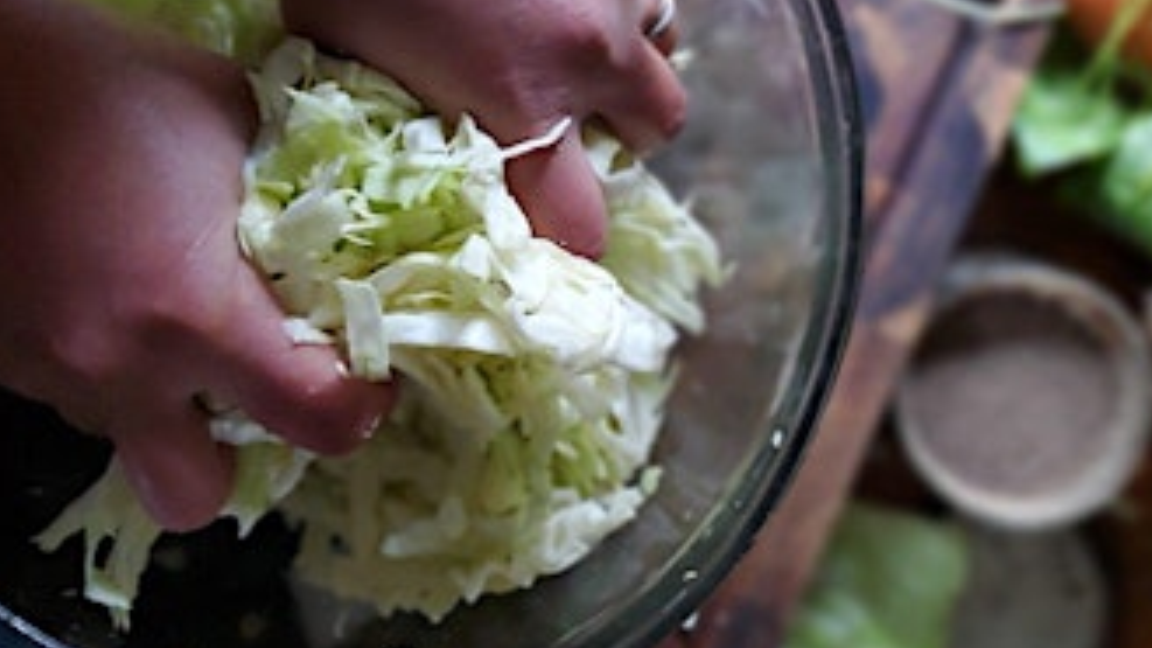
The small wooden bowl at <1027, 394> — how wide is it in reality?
Close to 9.0cm.

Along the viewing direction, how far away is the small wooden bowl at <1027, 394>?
I'd estimate 94.7cm.

